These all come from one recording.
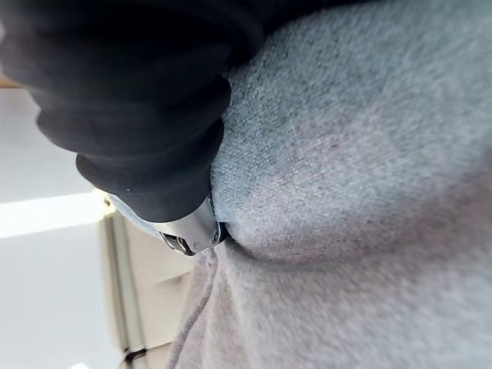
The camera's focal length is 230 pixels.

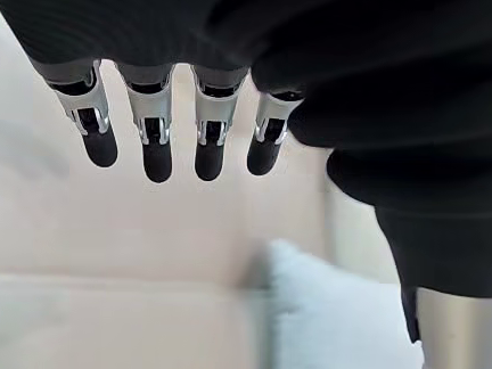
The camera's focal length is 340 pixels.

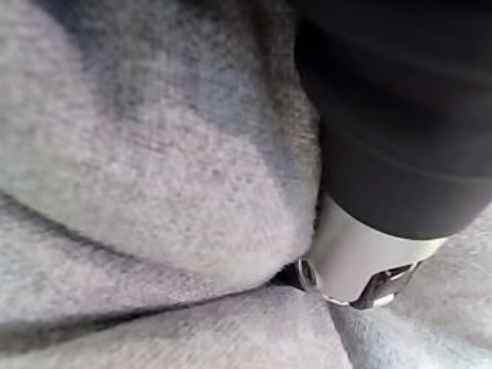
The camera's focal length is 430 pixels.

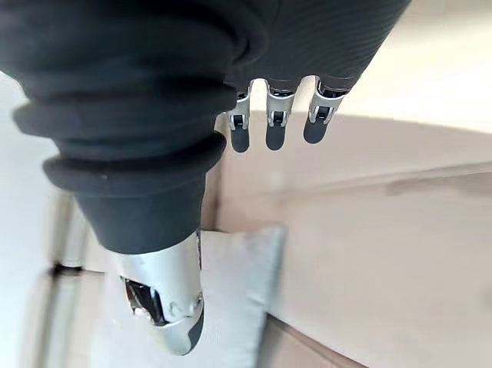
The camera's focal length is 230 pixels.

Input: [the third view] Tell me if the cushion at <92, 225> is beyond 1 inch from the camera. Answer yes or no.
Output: yes
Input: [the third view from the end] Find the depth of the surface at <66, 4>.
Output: 2.6 inches
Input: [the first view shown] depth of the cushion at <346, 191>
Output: 2.1 inches
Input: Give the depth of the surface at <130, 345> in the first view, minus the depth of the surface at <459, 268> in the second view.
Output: 28.1 inches
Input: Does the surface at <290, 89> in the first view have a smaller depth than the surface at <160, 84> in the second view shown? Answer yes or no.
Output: yes
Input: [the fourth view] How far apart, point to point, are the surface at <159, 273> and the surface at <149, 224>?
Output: 0.6 inches
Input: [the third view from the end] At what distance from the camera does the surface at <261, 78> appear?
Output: 2.8 inches
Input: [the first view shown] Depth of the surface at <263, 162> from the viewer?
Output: 2.4 inches
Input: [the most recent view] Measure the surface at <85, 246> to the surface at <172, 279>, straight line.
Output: 29.2 inches
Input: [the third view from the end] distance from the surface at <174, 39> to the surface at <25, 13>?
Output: 1.2 inches
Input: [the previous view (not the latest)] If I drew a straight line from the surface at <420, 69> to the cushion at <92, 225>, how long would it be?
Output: 2.1 inches
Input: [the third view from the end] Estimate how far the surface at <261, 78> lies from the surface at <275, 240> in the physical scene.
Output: 18.4 inches
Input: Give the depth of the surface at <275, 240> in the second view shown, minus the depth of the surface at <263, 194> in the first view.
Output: 18.1 inches
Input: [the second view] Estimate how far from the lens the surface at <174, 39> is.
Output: 3.0 inches
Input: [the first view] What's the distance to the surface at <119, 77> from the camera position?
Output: 1.4 inches
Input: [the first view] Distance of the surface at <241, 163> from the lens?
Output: 2.5 inches
